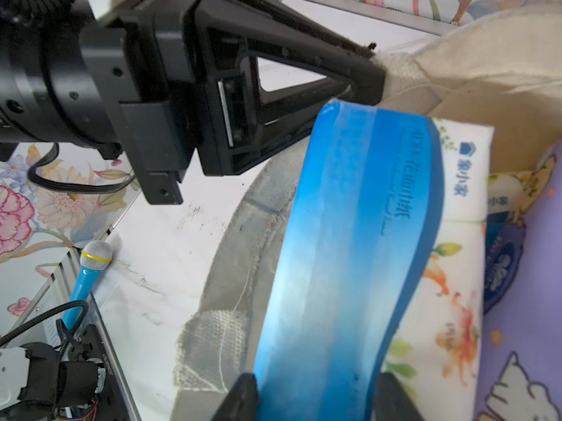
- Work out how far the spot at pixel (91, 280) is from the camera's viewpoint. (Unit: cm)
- 66.2 cm
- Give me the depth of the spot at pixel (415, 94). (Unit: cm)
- 13.8 cm
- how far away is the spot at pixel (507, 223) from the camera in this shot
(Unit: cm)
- 11.8 cm
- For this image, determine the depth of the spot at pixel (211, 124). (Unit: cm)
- 13.2 cm
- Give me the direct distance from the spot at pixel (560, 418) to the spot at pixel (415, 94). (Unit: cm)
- 11.9 cm
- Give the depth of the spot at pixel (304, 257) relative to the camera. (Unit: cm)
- 10.0 cm
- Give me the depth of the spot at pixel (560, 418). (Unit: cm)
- 8.2 cm
